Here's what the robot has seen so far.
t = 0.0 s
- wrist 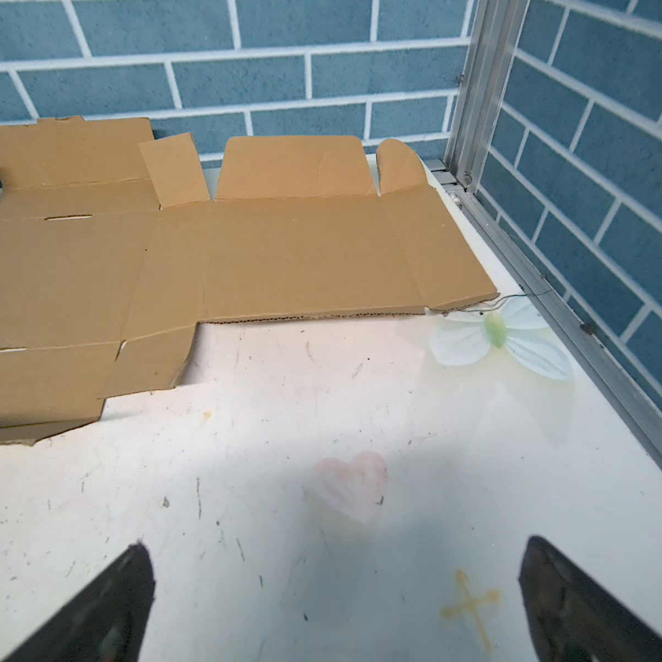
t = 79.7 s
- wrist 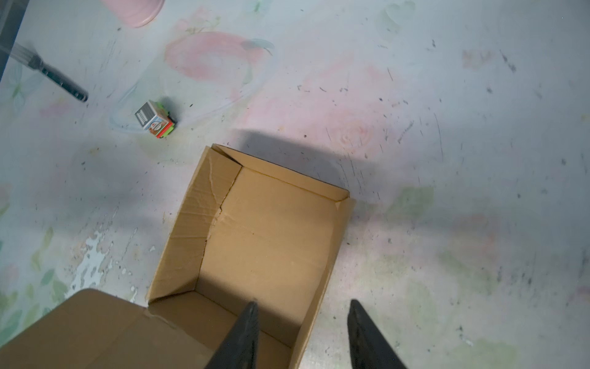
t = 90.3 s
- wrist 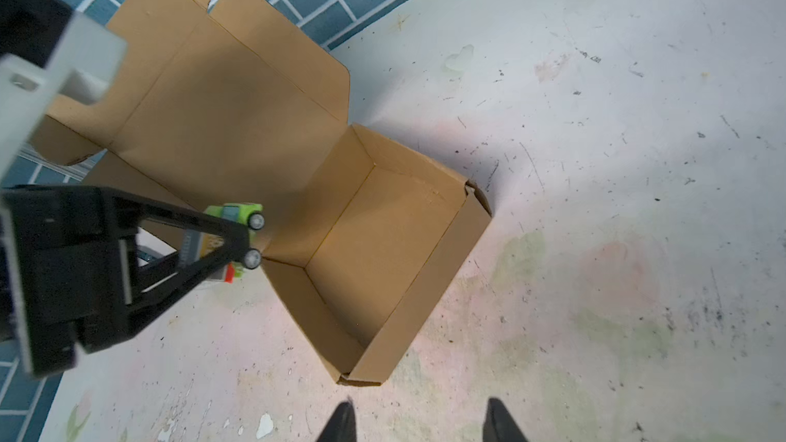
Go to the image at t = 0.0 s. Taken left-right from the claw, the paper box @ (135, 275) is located 14.5 centimetres to the left.
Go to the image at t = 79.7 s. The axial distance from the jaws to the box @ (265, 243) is 12.8 centimetres.
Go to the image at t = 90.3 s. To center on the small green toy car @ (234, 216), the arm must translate left.
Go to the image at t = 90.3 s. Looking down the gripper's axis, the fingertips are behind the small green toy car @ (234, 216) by 13.6 centimetres.
